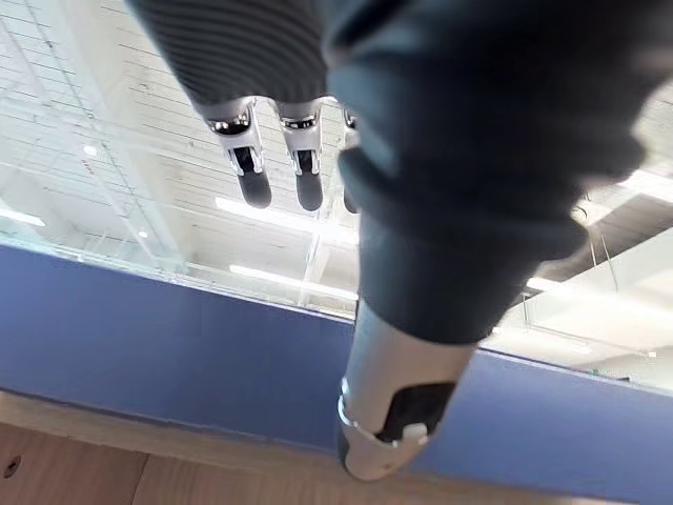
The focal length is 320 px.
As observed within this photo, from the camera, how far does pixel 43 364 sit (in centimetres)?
9.9

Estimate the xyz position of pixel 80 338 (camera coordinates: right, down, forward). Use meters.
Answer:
(-0.088, 0.025, 0.105)

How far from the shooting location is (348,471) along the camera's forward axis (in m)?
0.086

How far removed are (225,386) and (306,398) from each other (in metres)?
0.027

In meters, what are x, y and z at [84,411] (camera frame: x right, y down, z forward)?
(-0.081, 0.047, 0.099)

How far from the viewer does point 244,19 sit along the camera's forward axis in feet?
0.203

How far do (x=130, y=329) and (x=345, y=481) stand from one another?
0.098m

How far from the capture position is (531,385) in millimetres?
139

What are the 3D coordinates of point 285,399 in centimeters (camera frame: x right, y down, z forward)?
(-2.0, 4.7, 10.8)

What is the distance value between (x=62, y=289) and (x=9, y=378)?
0.097ft

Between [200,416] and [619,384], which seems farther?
[619,384]

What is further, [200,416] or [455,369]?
[200,416]

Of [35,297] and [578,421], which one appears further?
[578,421]

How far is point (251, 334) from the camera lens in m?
0.112

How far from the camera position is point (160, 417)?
99 millimetres

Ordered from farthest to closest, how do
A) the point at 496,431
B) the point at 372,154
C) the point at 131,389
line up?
the point at 496,431, the point at 131,389, the point at 372,154

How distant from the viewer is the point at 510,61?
0.139 ft

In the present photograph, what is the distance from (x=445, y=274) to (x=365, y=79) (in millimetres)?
34

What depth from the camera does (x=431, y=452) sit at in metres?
0.112

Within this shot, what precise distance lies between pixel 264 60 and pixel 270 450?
0.114 m

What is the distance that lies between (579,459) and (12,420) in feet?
0.688

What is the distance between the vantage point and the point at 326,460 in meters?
0.107

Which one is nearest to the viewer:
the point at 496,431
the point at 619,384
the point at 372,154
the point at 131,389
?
the point at 372,154
